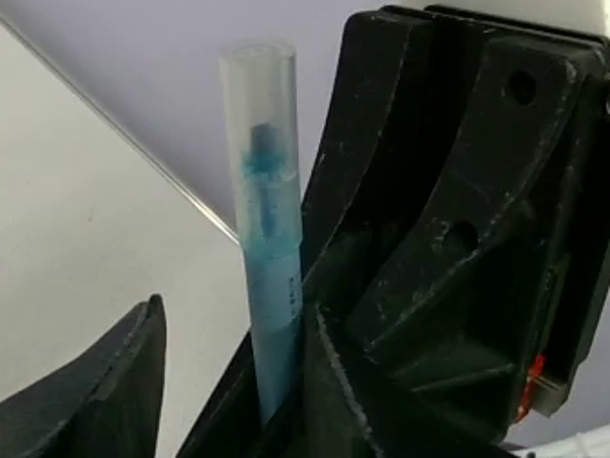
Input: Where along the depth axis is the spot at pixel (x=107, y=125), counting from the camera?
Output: Roughly 75.5 centimetres
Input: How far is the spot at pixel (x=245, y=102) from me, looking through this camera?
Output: Roughly 12.0 centimetres
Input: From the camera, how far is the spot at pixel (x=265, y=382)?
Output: Roughly 15.2 centimetres
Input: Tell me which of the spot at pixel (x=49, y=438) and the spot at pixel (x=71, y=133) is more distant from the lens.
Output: The spot at pixel (x=71, y=133)
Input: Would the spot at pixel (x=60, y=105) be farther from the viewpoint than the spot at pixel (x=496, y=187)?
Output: Yes
